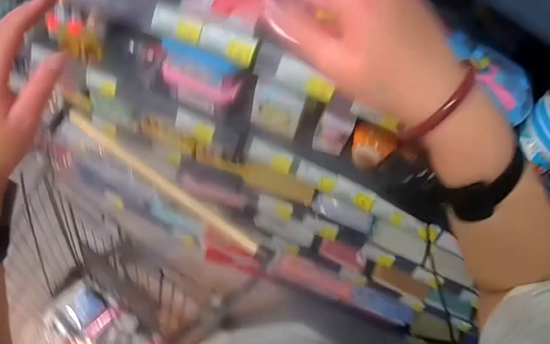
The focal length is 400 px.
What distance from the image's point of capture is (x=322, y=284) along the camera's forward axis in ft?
4.224

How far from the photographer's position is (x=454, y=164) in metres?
0.238

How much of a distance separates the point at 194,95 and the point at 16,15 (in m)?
0.491

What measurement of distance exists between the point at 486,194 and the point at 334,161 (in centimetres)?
55.3

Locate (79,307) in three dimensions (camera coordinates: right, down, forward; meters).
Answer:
(-0.534, 0.366, 0.955)

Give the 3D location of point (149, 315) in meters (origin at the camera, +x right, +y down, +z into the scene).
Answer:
(-0.339, 0.386, 0.994)

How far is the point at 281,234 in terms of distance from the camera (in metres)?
1.154

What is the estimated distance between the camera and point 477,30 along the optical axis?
47.5 centimetres

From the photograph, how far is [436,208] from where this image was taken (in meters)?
0.292

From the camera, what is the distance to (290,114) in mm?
708

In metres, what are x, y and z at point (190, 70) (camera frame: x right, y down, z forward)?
(-0.144, -0.175, 0.662)

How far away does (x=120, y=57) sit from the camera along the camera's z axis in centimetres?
80.3

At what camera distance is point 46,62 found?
0.760 ft

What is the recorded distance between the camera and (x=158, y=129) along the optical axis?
92.2 centimetres
